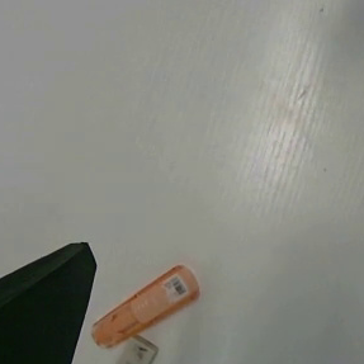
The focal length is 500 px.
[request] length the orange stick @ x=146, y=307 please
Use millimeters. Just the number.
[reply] 88
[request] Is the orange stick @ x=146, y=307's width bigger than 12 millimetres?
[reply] Yep.
